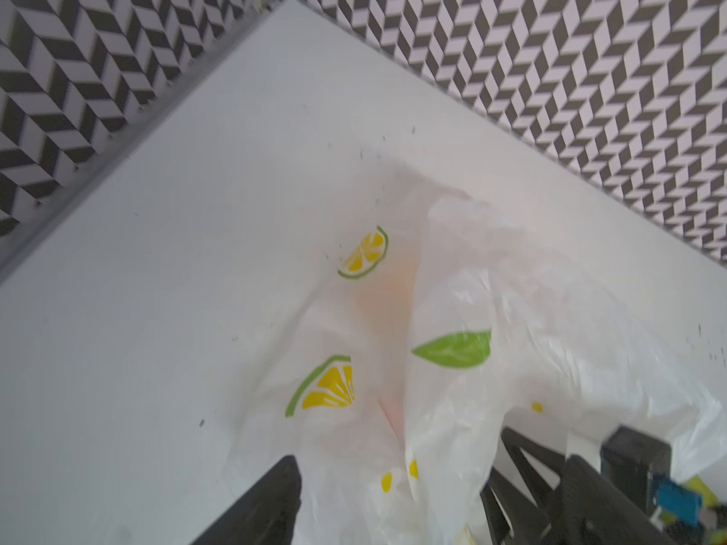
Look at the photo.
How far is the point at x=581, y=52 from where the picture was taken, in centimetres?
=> 39.2 cm
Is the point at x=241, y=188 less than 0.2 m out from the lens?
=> No
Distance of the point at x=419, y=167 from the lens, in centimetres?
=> 43.9 cm
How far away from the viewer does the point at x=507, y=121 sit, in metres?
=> 0.504 m
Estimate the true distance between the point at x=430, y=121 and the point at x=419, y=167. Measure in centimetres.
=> 9.6 cm
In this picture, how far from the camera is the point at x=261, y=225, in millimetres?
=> 363 mm
